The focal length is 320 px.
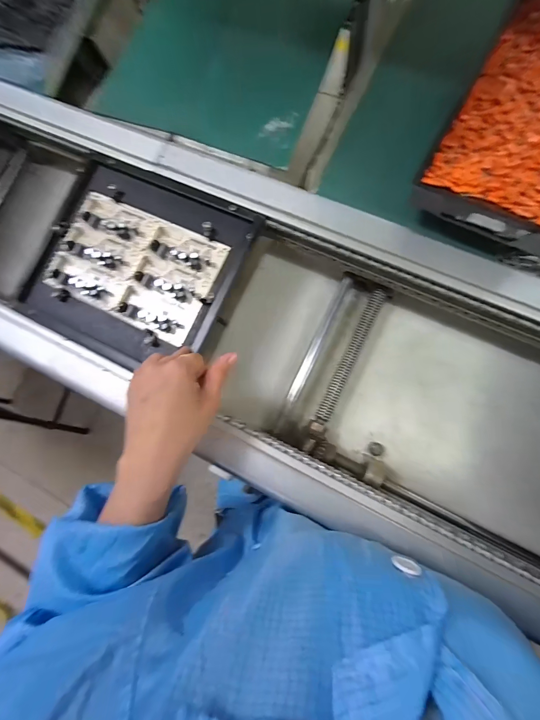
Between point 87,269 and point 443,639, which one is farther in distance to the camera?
point 87,269

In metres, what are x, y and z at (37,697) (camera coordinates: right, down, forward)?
(-0.123, 0.179, 0.168)

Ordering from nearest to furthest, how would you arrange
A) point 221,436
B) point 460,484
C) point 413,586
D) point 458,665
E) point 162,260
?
point 458,665
point 413,586
point 221,436
point 162,260
point 460,484

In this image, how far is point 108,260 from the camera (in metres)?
0.40

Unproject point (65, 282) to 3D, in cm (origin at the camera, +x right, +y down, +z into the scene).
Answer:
(-26.1, -9.9, 40.6)

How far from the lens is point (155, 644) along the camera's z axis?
0.678ft

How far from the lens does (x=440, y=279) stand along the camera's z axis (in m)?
0.36

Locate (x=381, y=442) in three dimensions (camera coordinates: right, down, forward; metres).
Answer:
(0.156, 0.116, 0.445)

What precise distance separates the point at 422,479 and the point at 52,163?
2.554 feet

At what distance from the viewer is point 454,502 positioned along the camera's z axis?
0.43 meters

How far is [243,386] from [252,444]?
12.9cm

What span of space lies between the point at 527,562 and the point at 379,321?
320 mm

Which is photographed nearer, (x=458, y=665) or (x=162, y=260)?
(x=458, y=665)

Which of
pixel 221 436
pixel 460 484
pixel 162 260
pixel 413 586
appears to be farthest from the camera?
pixel 460 484

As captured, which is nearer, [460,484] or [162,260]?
[162,260]

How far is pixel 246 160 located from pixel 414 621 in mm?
481

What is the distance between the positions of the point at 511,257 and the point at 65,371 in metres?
0.53

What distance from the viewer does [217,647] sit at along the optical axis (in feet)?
0.61

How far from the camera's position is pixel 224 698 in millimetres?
164

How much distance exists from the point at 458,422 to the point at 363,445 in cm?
14.2

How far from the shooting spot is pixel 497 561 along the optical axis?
0.32 metres

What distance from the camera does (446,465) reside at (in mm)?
445

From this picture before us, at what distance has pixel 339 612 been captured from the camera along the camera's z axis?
20.1 centimetres
